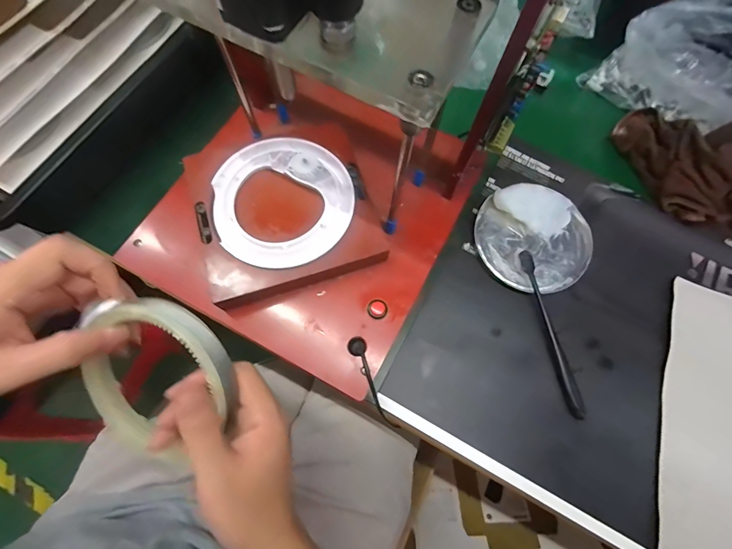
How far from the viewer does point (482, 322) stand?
375mm

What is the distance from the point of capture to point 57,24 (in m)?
0.319

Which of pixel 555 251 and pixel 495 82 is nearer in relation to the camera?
pixel 495 82

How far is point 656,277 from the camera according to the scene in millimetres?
384

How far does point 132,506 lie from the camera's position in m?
0.402

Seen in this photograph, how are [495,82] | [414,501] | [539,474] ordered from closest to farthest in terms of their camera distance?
[495,82] → [539,474] → [414,501]

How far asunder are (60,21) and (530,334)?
54.5cm

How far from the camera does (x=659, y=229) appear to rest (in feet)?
1.349

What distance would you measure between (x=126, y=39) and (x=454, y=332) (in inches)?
18.33

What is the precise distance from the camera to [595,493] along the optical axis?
315mm

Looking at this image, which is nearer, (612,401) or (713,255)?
(612,401)

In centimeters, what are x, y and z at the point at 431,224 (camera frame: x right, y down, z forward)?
(6.8, -5.2, 36.3)

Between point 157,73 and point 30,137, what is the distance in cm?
13.9

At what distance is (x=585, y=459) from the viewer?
12.91 inches

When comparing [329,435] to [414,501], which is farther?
[414,501]

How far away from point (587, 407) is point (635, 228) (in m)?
0.213

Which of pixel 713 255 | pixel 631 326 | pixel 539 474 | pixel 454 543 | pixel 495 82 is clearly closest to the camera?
pixel 495 82

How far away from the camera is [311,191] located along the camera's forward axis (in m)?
0.339

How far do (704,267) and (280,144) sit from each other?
1.600 feet

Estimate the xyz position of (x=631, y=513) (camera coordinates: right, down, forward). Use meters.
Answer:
(0.239, 0.214, 0.315)

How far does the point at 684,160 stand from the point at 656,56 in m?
0.155

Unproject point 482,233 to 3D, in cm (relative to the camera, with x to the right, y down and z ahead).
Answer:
(13.6, -4.7, 40.7)

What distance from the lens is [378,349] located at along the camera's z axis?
1.065 ft
